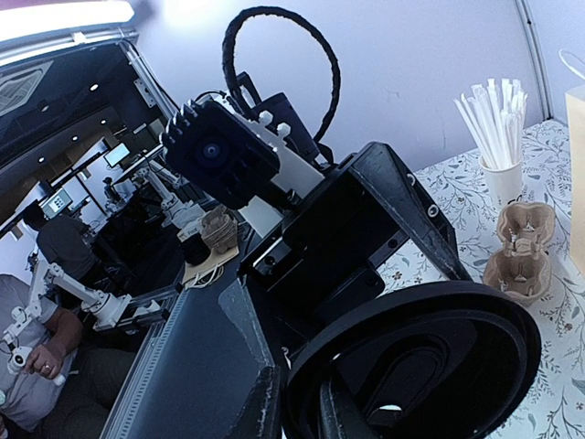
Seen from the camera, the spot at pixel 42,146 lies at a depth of 3549 mm.
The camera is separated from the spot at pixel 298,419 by 85 mm.
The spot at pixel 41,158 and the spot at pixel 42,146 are 185 mm apart.
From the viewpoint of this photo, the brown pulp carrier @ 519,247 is 395 mm away.
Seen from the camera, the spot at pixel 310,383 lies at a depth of 83 mm.
